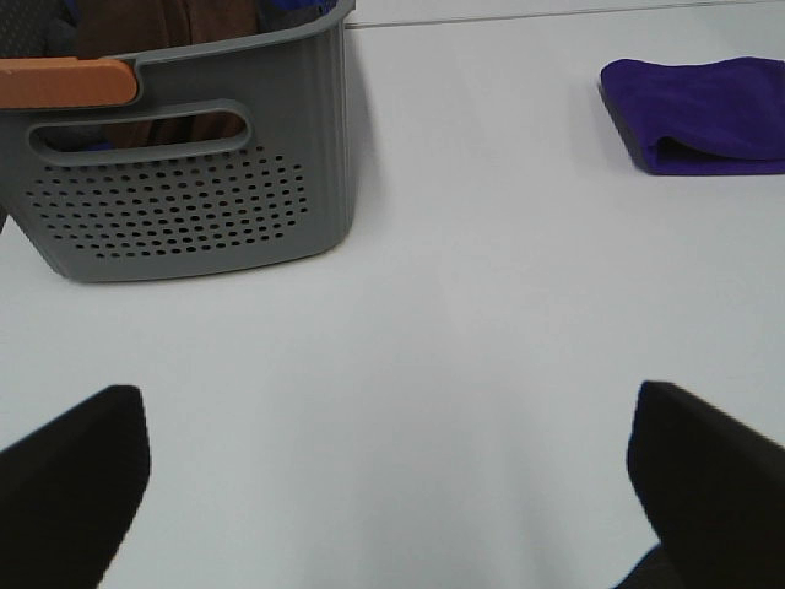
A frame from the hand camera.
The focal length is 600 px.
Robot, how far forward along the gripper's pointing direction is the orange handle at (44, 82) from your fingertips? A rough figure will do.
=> 8 inches.
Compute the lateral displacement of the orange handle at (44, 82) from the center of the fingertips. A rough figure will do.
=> 7 inches left.
